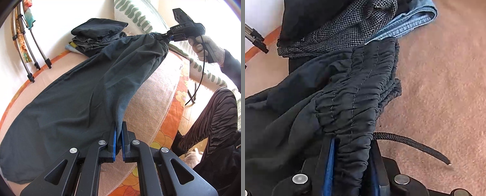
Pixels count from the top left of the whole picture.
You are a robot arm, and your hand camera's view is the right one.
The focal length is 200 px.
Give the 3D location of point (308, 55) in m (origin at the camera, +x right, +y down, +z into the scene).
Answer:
(-0.090, -0.067, 0.299)

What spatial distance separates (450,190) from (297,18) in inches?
10.82

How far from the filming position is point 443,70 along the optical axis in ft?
0.76

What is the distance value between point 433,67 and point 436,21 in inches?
3.28

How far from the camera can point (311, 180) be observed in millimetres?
76

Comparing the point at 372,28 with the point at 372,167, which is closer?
the point at 372,167

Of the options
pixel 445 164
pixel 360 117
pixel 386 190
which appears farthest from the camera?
pixel 445 164

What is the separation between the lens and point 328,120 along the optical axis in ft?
0.40

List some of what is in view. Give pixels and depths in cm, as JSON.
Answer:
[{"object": "gathered waistband", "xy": [354, 98], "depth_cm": 12.1}]

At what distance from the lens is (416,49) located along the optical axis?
26.3 cm

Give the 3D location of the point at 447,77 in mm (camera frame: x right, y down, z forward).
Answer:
(99, -23, 225)

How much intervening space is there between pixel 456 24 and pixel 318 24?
7.85 inches

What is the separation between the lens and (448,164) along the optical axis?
0.18 m

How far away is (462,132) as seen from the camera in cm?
18.8

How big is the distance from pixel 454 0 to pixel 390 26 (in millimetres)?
123

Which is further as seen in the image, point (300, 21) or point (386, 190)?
point (300, 21)

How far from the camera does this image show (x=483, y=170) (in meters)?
0.16

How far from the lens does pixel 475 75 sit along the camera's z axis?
208mm
